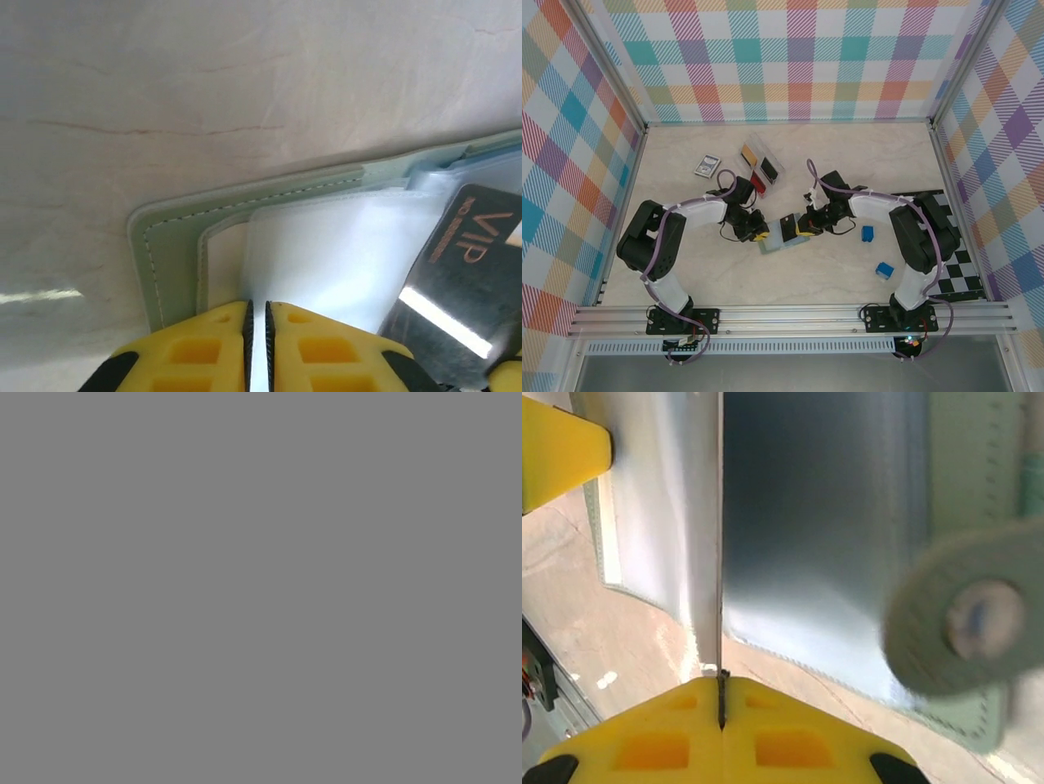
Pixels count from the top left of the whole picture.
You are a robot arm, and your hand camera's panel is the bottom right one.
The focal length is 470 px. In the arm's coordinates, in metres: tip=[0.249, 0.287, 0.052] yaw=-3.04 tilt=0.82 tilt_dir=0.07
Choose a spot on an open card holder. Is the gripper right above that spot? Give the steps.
Open card holder: at (815, 479)
Going straight down, the gripper lands at: (830, 624)
Gap right in the image ≈ -0.007 m
Gap up in the image ≈ 0.036 m
Image right, in the arm's axes = (cos(yaw), sin(yaw)) = (cos(-3.04), sin(-3.04)) = (-0.995, -0.101)
Image up, in the arm's axes = (-sin(yaw), cos(yaw)) = (0.101, -0.995)
Move = gap right · image right + gap up · image up = -0.007 · (-0.995, -0.101) + 0.036 · (0.101, -0.995) = (0.011, -0.035) m
New position = tip + move = (0.249, 0.287) + (0.011, -0.035) = (0.260, 0.252) m
Distance to move = √(0.011² + (-0.035)²) = 0.037 m
Lined up (within 0.02 m)? 0.037 ≥ 0.02, so no
